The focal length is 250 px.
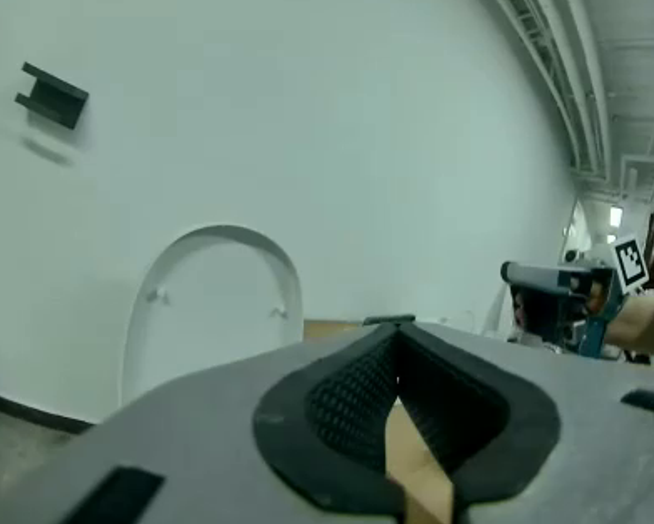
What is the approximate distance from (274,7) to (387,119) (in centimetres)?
54.1

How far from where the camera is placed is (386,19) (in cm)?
63.9

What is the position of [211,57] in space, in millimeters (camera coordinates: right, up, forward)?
(-342, 508, 528)

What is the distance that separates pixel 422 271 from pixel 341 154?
70.8 centimetres

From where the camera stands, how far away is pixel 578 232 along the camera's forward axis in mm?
3038

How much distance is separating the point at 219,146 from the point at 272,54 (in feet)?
1.001

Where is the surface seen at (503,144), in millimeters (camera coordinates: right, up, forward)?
(1077, 703, 1190)

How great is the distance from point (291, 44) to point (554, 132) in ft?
8.383

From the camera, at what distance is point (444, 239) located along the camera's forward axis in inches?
46.67

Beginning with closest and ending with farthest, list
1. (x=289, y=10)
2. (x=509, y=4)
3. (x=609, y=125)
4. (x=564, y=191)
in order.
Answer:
(x=289, y=10) < (x=509, y=4) < (x=609, y=125) < (x=564, y=191)

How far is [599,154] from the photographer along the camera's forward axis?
151.1 centimetres

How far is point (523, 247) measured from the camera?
1.772 m

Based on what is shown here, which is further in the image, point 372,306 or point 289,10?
point 372,306

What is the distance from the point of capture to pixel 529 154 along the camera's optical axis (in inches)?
55.27

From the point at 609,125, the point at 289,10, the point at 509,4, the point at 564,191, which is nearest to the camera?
the point at 289,10

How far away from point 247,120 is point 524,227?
2.140 metres

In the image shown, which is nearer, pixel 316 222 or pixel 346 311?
pixel 316 222

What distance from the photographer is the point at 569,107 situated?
1238 millimetres

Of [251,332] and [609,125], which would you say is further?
[609,125]

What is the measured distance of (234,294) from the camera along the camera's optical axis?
1.856 ft

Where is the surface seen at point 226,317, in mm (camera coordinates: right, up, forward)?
(-218, -124, 564)

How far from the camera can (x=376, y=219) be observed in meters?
0.950

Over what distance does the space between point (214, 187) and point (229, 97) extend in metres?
0.247
